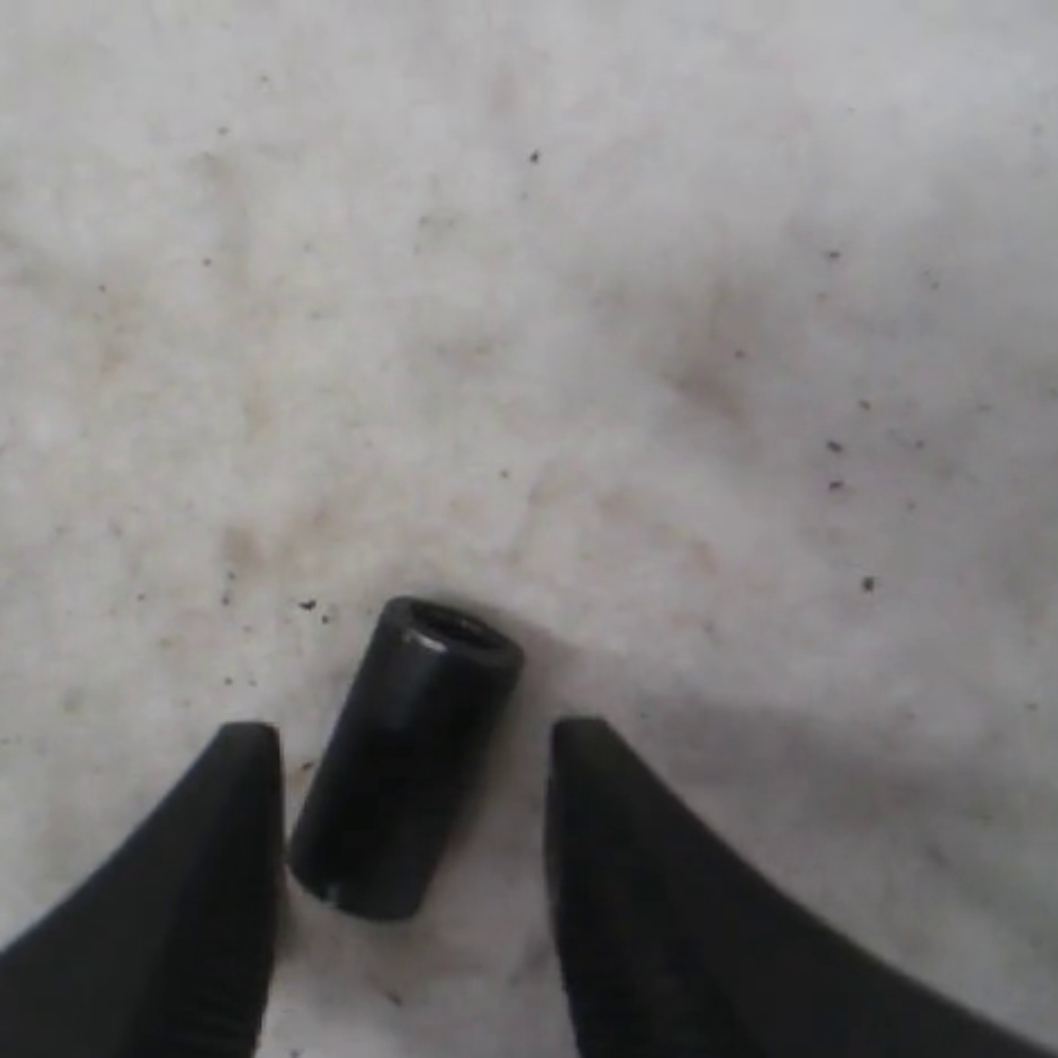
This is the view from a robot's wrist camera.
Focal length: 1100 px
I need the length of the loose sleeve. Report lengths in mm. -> 37
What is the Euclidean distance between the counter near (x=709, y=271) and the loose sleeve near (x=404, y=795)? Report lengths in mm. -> 70
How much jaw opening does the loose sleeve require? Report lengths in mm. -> 18
